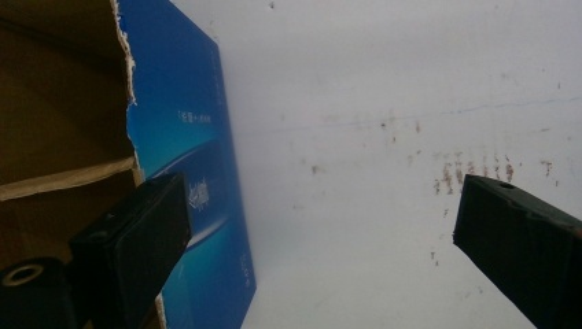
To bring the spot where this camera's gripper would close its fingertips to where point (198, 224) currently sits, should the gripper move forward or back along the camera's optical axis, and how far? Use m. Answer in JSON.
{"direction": "forward", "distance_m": 0.073}

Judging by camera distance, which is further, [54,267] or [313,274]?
[313,274]

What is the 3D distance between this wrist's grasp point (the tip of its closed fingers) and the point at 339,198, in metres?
0.183

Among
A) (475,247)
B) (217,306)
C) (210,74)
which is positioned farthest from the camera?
(210,74)

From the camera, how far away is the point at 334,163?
0.287 m

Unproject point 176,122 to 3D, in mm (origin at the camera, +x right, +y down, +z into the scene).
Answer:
(-66, -24, 172)

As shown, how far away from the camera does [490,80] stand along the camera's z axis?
26.6cm

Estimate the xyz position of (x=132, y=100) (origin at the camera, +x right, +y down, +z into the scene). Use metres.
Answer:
(-0.070, -0.028, 0.130)

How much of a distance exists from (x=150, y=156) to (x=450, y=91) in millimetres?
256

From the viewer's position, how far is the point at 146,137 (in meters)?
0.139

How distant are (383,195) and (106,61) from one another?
28.2 centimetres

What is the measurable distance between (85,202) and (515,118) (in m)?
0.366

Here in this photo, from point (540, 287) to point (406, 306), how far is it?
27.8cm

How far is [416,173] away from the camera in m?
0.282

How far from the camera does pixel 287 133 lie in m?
0.286

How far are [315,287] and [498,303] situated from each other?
0.183 m

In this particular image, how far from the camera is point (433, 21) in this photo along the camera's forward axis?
0.863ft

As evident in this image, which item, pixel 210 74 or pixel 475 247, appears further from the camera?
pixel 210 74

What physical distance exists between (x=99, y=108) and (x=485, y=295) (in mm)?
398

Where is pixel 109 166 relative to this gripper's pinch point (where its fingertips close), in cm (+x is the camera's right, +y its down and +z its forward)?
(-9.2, -0.7, 2.0)

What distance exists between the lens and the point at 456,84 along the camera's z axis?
0.269 m

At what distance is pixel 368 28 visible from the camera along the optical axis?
268mm

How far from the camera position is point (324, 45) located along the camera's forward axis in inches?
10.74

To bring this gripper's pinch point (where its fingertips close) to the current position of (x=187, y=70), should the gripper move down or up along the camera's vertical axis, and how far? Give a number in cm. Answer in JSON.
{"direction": "up", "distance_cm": 7.1}

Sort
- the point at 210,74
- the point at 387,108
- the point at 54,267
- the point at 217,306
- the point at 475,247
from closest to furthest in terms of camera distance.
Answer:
1. the point at 54,267
2. the point at 475,247
3. the point at 217,306
4. the point at 210,74
5. the point at 387,108

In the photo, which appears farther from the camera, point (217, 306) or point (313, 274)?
point (313, 274)

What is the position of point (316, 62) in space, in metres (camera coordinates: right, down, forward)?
(0.023, -0.095, 0.275)
